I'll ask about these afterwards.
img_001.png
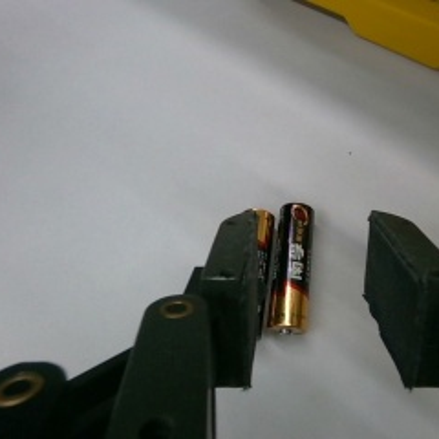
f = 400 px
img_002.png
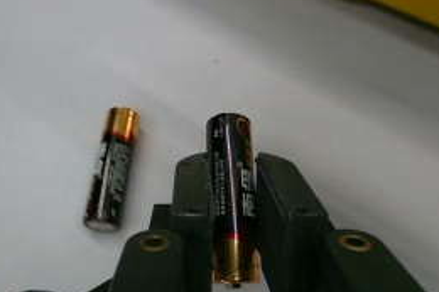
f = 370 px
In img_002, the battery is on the left.
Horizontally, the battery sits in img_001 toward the right.
